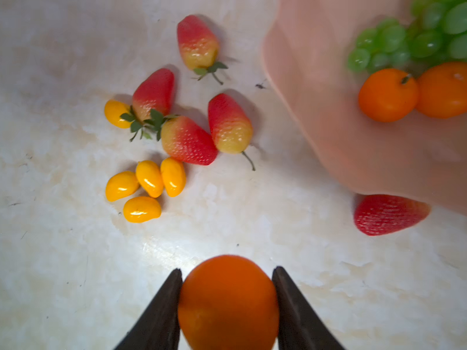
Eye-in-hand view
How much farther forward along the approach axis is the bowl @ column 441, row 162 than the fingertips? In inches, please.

3.3 inches

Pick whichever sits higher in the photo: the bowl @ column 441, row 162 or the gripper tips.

The bowl @ column 441, row 162

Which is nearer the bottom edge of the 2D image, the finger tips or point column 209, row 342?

Point column 209, row 342

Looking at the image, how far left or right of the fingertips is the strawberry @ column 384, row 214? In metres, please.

Right 0.131 metres

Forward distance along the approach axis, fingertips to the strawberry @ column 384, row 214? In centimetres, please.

7.2 centimetres

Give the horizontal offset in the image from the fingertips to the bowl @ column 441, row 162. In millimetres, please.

Right 171 millimetres

